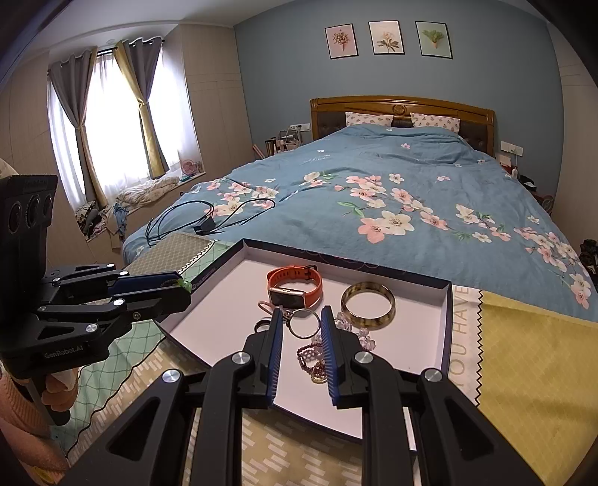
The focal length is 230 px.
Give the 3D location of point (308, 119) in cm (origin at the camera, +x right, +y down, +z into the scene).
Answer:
(9.3, -151.7, 217.1)

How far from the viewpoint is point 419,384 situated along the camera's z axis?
64mm

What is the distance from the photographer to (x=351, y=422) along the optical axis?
150 mm

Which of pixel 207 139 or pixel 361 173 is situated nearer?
pixel 361 173

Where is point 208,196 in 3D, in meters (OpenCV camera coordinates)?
(-0.407, -0.275, 0.935)

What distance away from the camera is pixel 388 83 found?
1539 millimetres

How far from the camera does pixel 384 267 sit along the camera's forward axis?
0.843 feet

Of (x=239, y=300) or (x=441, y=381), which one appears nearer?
(x=441, y=381)

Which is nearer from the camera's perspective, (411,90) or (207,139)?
(411,90)

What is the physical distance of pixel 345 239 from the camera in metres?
0.483

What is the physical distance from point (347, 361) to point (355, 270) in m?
0.203

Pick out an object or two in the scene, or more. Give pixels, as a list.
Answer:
- metal ring (304, 323)

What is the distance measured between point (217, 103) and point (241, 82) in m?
0.522

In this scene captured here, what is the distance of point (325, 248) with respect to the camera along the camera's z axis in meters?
0.489

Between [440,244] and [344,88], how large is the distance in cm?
212.5

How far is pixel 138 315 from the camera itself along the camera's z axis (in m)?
0.109

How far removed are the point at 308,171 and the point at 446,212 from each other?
0.585 metres

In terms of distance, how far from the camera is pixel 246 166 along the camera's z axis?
1255 millimetres
